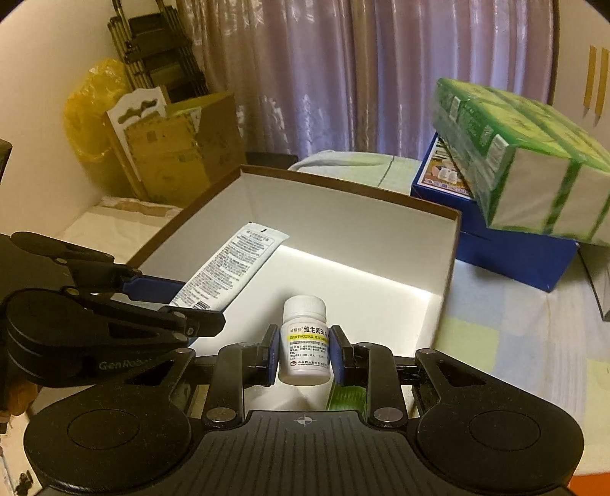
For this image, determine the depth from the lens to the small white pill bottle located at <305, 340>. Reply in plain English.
From where the picture was taken, the small white pill bottle located at <305, 340> is about 5.0 inches away.
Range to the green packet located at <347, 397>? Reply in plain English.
Seen from the camera, the green packet located at <347, 397> lies at a depth of 7.2 inches.
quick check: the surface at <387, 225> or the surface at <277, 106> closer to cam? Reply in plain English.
Of the surface at <387, 225> and the surface at <277, 106>, the lower depth value goes to the surface at <387, 225>.
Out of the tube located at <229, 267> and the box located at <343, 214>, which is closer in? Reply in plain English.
Out of the tube located at <229, 267> and the box located at <343, 214>, closest to the camera is the tube.
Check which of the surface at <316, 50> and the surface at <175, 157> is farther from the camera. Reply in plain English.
Between the surface at <316, 50> and the surface at <175, 157>, the one lying at greater depth is the surface at <316, 50>.
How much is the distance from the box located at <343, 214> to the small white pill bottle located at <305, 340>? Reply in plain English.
Measured in 3D, the distance from the box located at <343, 214> to the small white pill bottle located at <305, 340> is 7.5 inches.
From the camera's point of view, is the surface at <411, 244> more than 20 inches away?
No.
